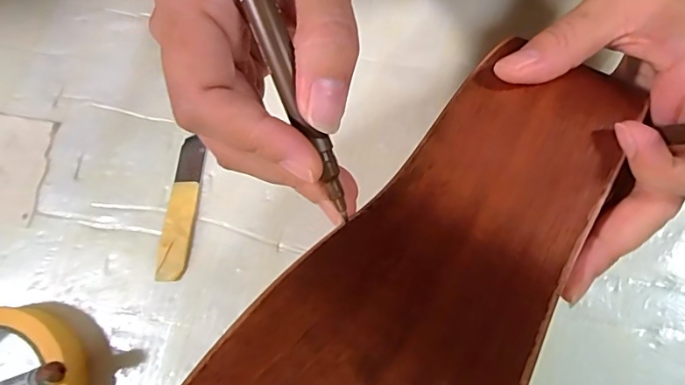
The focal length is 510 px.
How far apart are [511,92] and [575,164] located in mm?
36

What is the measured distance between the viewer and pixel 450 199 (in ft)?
0.595

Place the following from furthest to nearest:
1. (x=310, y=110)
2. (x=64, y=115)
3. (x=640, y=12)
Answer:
(x=64, y=115) → (x=640, y=12) → (x=310, y=110)

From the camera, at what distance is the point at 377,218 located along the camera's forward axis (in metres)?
0.173

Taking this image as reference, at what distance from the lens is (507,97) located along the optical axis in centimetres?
18.7

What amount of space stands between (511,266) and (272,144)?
88mm

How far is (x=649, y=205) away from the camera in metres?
0.170

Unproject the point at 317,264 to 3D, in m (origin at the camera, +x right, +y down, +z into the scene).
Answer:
(-0.006, 0.021, 0.151)

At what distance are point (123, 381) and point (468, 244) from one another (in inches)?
10.04

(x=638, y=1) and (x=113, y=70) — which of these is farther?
(x=113, y=70)

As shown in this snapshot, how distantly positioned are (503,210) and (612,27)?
84mm

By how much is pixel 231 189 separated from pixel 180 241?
46mm

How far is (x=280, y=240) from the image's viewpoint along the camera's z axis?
34.1cm

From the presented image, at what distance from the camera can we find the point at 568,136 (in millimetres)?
178

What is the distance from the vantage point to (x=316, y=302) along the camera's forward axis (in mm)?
141

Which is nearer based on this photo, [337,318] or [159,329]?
[337,318]

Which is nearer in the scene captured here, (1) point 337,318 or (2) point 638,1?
(1) point 337,318

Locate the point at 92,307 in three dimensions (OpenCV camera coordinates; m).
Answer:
(-0.158, 0.073, 0.353)

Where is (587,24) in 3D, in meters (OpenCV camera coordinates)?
(0.094, -0.064, 0.180)

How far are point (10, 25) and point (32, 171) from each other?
0.124 metres

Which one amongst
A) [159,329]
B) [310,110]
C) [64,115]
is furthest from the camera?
[64,115]

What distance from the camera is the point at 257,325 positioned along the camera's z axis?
0.444 ft

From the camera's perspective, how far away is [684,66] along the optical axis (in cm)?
16.1
